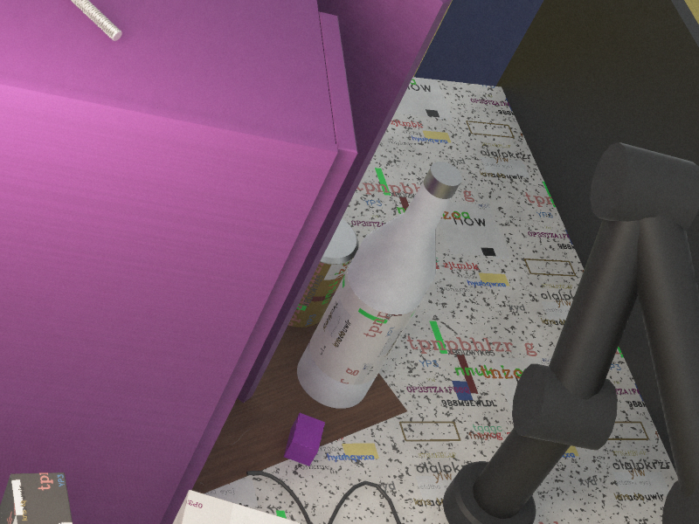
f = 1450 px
Prompt: 0.73 meters — is the bottle seen at (377, 297) closer than that to the camera?
Response: no

Prompt: Estimate how far the point at (631, 274) lies from the block seen at (304, 439) in the physical scene. I need it in meters. Digits only.
Response: 0.35

Prompt: Tell me the distance from the viewpoint to the block seen at (304, 439). I need it in meters. Digits only.
Response: 1.39

Prompt: which of the point at (96, 227) and the point at (293, 446) does the camera see from farther away
Response: point at (293, 446)

Prompt: delta depth the point at (535, 330) vs the point at (339, 333) in meters? Digits only.
Response: 0.25

Prompt: Looking at this photo, is the point at (586, 452) or the point at (631, 274) farther from where the picture was taken?
Response: point at (586, 452)

